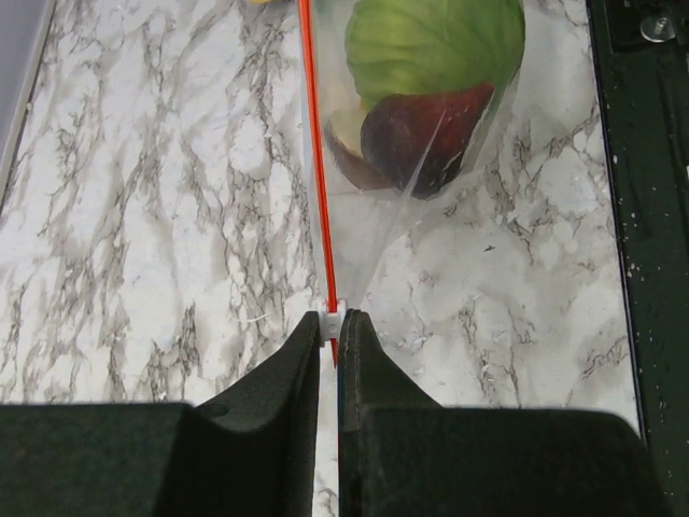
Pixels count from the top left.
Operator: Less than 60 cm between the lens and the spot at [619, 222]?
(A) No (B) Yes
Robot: B
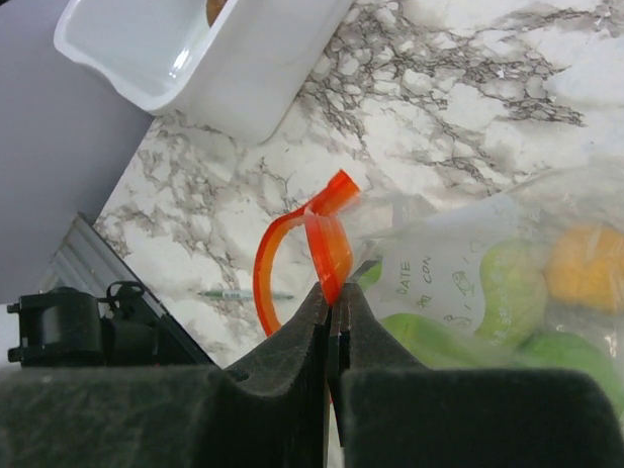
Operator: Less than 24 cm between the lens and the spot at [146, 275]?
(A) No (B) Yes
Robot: A
